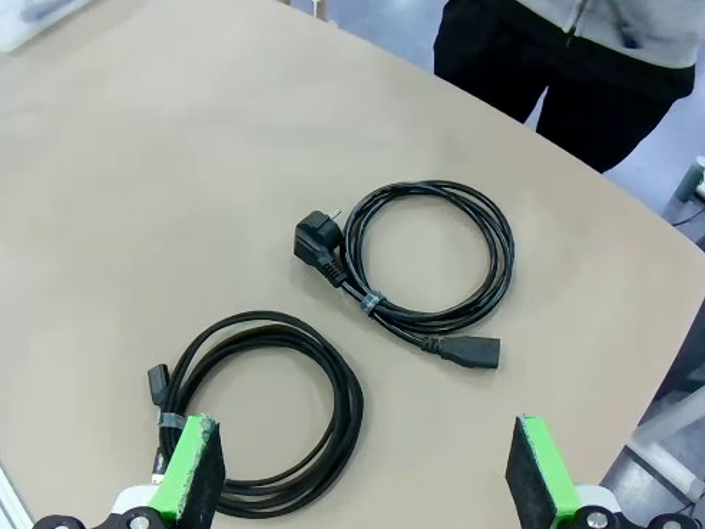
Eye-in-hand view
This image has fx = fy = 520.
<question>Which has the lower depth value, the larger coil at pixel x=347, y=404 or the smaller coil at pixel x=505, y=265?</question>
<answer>larger coil</answer>
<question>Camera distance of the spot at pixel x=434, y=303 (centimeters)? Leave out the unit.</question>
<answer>42.1</answer>
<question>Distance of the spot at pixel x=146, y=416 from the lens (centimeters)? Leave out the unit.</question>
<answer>38.1</answer>
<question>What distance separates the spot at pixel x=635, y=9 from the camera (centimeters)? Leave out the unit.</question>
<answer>49.8</answer>
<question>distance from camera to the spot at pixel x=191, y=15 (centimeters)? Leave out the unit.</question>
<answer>68.6</answer>
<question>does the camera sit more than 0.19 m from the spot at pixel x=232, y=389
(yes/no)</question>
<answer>yes</answer>
